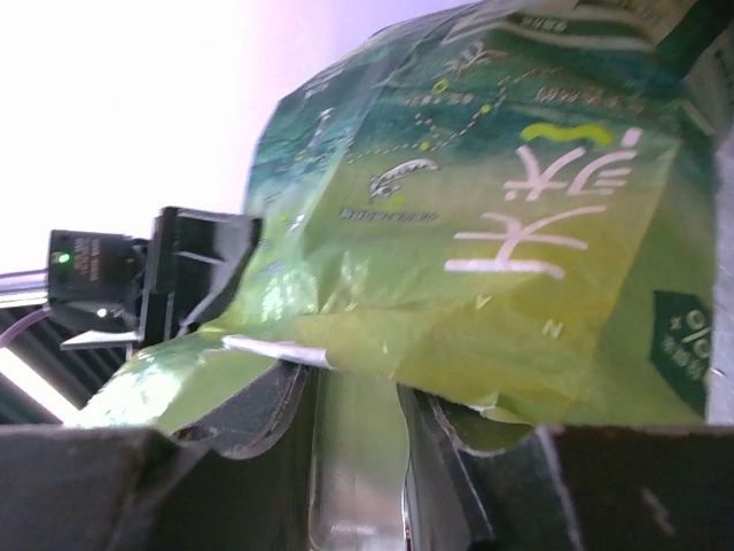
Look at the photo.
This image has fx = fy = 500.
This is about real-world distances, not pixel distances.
The estimated distance from point (x=387, y=400) to point (x=489, y=474) is 7.6 centimetres.
Point (x=580, y=320) and point (x=76, y=271) sit about 32.4 centimetres from each other.
Along the depth axis, point (x=580, y=320) lies beyond point (x=489, y=474) by 6.0 centimetres.
In camera coordinates, point (x=387, y=400) has a depth of 12.1 centimetres.
Taking depth into account, point (x=588, y=148) and point (x=162, y=62) are 65.9 centimetres apart.
Point (x=162, y=62) is farther from the camera than point (x=13, y=494) by 61.7 centimetres.
In this image, the depth of point (x=588, y=148) is roughly 13.5 centimetres.
